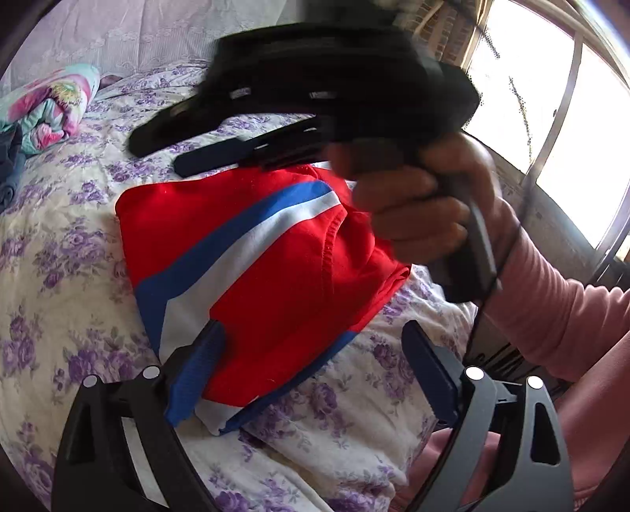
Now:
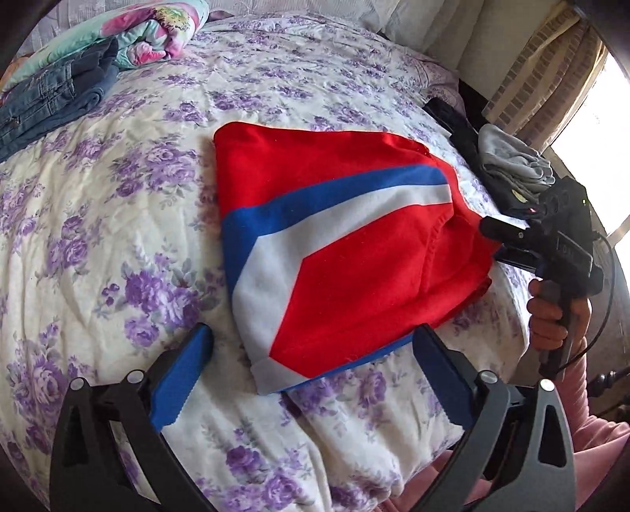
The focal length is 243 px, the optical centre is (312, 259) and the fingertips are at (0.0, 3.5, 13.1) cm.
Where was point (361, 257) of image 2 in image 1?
[262, 288]
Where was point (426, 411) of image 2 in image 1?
[388, 401]
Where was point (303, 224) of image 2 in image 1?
[203, 278]
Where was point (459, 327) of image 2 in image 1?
[391, 315]
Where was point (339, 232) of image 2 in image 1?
[234, 275]
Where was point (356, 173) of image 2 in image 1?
[242, 210]
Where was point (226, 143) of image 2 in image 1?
[127, 213]
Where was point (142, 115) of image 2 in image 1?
[51, 204]
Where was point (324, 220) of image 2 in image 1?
[216, 266]
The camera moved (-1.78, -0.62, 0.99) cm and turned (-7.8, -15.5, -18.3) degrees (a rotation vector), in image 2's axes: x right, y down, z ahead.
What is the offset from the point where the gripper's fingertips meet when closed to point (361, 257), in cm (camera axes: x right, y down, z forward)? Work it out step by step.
Same point in image 1: (262, 288)
Lens distortion: small
Without the rotation = (262, 288) rotated by (7.8, 15.5, 18.3) degrees = (326, 248)
Disparity in x = 326 − 361 = -35 px
Pixels from centre = 326 − 312 = 14 px
Depth = (focal length × move right − pixels from centre × move ahead) ÷ disparity = (243 × (-1.78) − 14 × 0.99) ÷ (-35) = (-432.54 − 13.86) ÷ (-35) = -446.4 ÷ (-35) = 12.8 cm
Right of the camera = (x − centre x) × depth ÷ focal length = (361 − 312) × 12.8 ÷ 243 = 2.6 cm
Down from the camera = (y − centre y) × depth ÷ focal length = (257 − 259) × 12.8 ÷ 243 = -0.1 cm
Offset = (right, down, depth) − fingertips = (2.6, -0.1, 12.8) − (0.0, 3.5, 13.1) = (2.6, -3.6, -0.3) cm
Between the fingers? no
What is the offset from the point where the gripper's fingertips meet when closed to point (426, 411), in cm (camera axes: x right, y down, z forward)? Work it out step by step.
Same point in image 1: (388, 401)
Lens distortion: too large to triangulate
Depth by eye ≈ 12.4 cm
Right of the camera ≈ 7.5 cm
Down from the camera ≈ 10.0 cm
Offset = (right, down, depth) − fingertips = (7.5, 10.0, 12.4) − (0.0, 3.5, 13.1) = (7.5, 6.5, -0.7) cm
Between the fingers? no
